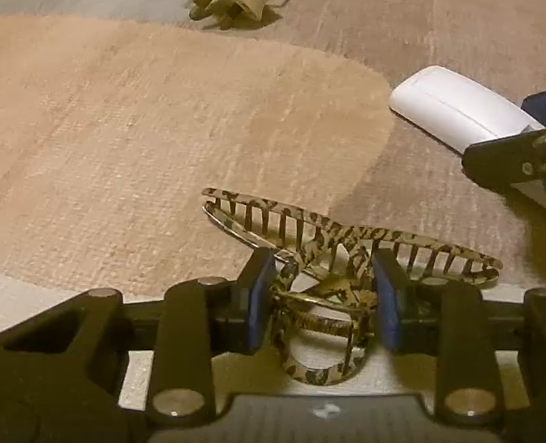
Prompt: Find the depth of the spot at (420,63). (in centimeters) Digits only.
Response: 25.2

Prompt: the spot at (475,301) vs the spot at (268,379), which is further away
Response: spot at (268,379)

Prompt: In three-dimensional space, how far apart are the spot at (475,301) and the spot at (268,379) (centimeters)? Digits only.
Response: 7.5

